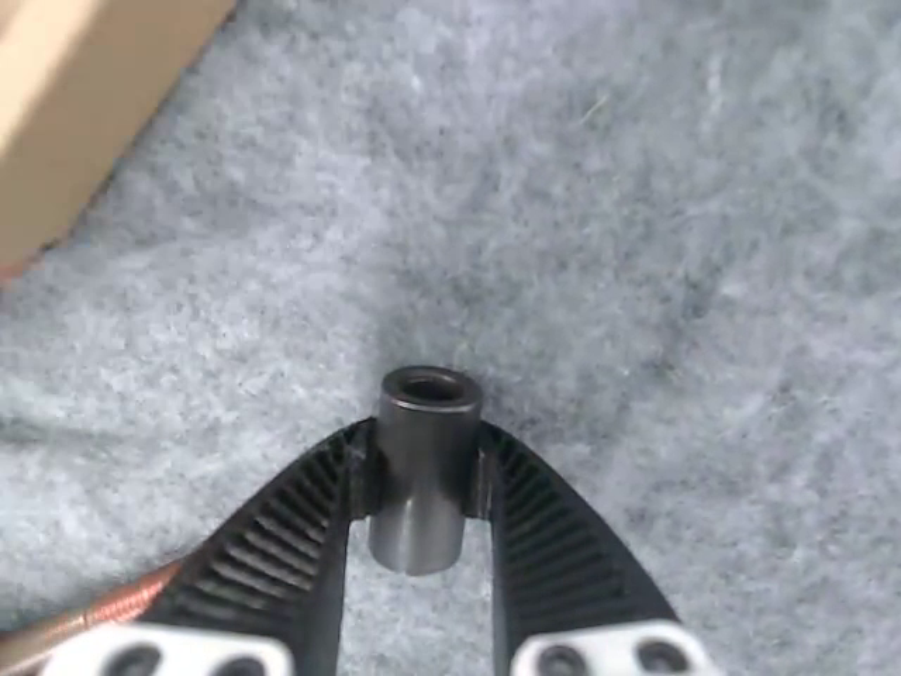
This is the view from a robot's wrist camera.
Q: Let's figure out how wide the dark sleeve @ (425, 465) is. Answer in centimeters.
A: around 2.4 cm
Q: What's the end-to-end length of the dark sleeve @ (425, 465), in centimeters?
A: around 3.8 cm
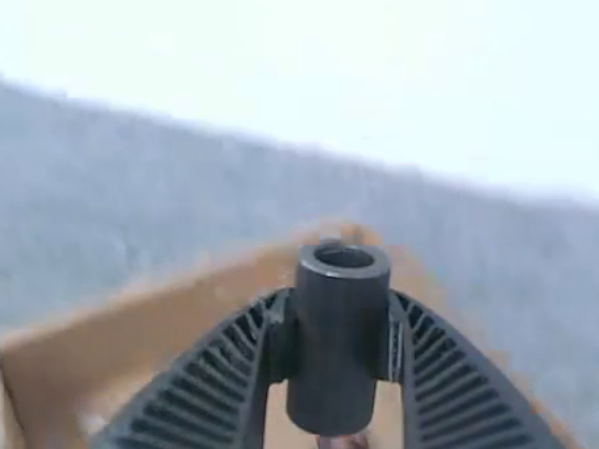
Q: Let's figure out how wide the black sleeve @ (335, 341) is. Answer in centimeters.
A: around 1.7 cm
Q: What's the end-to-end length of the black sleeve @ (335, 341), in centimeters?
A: around 3.9 cm
